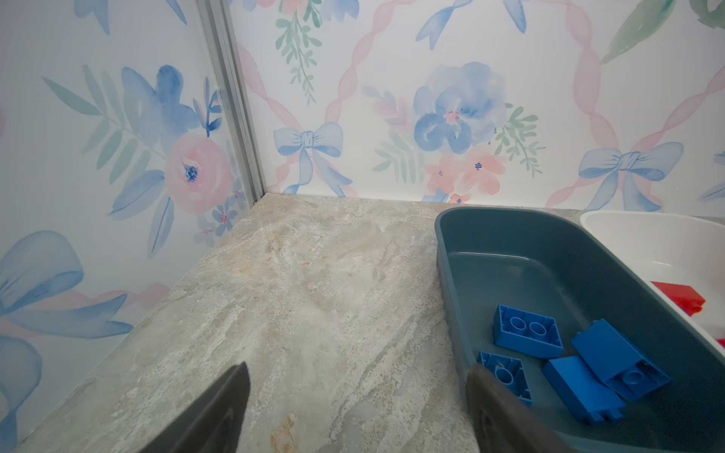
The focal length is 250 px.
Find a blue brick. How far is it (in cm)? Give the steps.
Position in the image: (593, 403)
Opposite edges: (567, 408), (597, 378)
Apparent size = sqrt((597 - 567)^2 + (408 - 378)^2) = 42 px
Actual size: about 3.3 cm
Depth = focal length * actual size / apparent size = 250 * 3.3 / 42 = 19.6 cm
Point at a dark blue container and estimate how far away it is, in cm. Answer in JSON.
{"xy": [517, 258], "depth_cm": 33.5}
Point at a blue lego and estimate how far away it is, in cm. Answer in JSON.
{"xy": [623, 369], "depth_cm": 18.7}
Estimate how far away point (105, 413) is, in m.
0.206
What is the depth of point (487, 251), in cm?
34.4
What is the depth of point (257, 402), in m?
0.209
